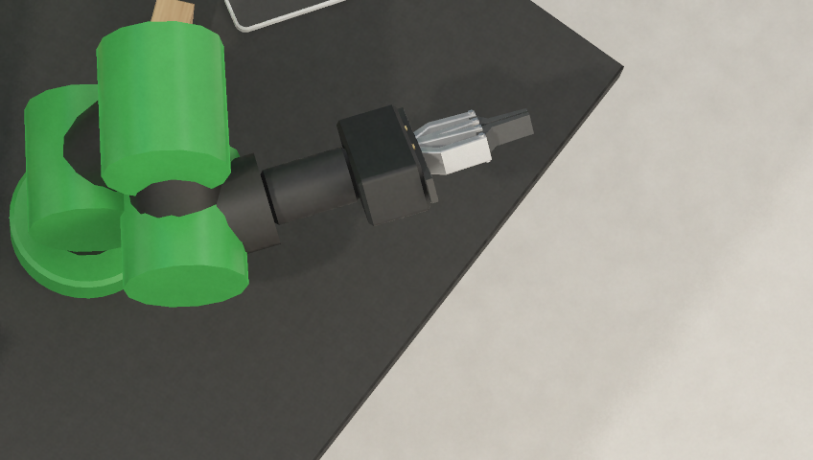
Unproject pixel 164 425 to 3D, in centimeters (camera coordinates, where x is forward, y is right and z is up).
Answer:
(226.9, -20.2, -16.4)

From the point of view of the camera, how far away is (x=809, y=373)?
3.35 metres

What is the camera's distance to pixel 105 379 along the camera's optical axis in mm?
2277

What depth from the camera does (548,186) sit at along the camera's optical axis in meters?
3.40

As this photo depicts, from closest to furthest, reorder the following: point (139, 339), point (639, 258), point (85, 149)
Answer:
point (85, 149)
point (139, 339)
point (639, 258)

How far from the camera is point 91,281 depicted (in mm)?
2270

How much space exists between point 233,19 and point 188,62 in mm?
343

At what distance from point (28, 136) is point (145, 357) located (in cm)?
22.5

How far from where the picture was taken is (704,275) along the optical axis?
338.2cm

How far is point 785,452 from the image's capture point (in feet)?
10.86

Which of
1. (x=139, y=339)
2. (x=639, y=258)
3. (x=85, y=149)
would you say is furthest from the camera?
(x=639, y=258)

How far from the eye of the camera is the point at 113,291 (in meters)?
2.30

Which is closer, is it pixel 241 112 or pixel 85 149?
pixel 85 149

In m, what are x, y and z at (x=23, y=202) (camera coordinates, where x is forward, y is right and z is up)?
(2.288, -0.323, 0.023)

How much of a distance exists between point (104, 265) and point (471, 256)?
32.0 centimetres

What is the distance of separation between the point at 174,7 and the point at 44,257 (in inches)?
9.95

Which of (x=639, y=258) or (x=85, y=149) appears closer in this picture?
(x=85, y=149)

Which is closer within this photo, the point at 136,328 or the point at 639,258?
the point at 136,328

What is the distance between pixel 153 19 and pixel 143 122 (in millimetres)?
320

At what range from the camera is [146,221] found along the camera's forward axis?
2117 mm

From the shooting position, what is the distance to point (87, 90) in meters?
2.17

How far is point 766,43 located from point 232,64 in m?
1.28

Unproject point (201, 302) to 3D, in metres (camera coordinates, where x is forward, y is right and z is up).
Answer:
(2.181, -0.165, -0.058)
